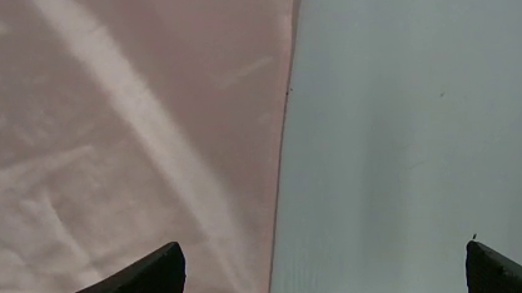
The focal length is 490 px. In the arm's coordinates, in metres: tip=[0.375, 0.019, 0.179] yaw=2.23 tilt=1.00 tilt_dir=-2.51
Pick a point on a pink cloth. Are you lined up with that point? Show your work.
Pink cloth: pixel (108, 93)
Spot straight below the gripper: (311, 239)
Offset right in the image ≈ -0.133 m
Offset up in the image ≈ 0.096 m
Image right, in the arm's axes = (cos(yaw), sin(yaw)) = (cos(2.23), sin(2.23)) = (-0.612, 0.790)
Image up, in the arm's axes = (-sin(yaw), cos(yaw)) = (-0.790, -0.612)
Move = offset right × image right + offset up × image up = -0.133 × (-0.612, 0.790) + 0.096 × (-0.790, -0.612) = (0.006, -0.164) m
Target = tip + move = (0.375, 0.019) + (0.006, -0.164) = (0.381, -0.145) m
Distance to move = √(0.006² + (-0.164)²) = 0.164 m
Lined up (within 0.02 m)? 0.164 ≥ 0.02, so no
